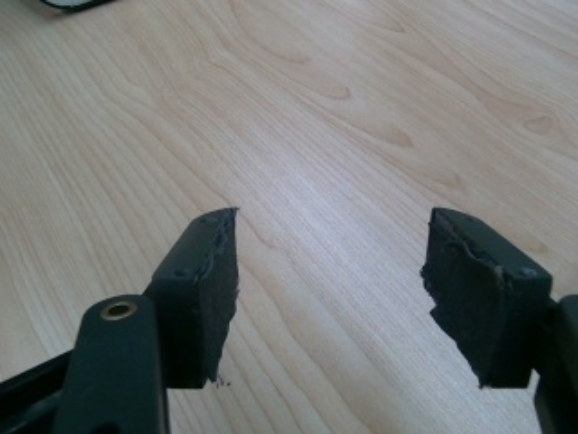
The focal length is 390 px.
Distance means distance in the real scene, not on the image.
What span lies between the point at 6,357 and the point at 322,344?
6.05 inches

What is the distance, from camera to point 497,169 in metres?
0.197

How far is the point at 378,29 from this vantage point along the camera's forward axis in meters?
0.256

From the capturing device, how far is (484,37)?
0.239m

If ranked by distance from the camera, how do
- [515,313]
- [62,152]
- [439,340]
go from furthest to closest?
[62,152], [439,340], [515,313]

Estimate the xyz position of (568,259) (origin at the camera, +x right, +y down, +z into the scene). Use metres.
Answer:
(0.125, 0.019, 0.171)

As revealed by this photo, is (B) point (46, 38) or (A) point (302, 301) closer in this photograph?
(A) point (302, 301)

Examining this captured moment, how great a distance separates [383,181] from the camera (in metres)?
0.204

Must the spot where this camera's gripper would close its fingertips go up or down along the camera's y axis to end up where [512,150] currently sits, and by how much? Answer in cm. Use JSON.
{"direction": "up", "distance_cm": 4.3}

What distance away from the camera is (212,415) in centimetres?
16.6

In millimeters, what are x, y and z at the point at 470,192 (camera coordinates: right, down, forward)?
(91, -12, 193)

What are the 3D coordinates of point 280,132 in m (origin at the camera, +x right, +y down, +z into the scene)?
(-0.005, -0.049, 0.229)

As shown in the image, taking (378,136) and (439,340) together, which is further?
(378,136)

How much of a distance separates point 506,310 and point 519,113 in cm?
18.1

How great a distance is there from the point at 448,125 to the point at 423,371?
0.130 m

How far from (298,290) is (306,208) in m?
0.043

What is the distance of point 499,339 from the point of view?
2.80 inches

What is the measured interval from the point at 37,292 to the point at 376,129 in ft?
0.661

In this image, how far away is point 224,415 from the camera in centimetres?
16.5

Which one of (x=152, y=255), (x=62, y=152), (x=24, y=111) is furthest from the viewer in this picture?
(x=24, y=111)

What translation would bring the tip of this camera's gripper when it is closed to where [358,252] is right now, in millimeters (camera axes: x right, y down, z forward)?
(22, 8, 77)

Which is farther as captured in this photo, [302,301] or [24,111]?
[24,111]

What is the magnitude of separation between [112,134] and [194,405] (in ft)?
0.560

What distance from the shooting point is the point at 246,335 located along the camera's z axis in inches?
7.03

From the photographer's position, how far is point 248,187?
0.215 meters

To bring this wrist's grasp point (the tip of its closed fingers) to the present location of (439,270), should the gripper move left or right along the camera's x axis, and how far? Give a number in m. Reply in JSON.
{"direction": "right", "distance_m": 0.024}

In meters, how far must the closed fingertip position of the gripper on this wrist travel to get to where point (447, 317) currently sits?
0.036
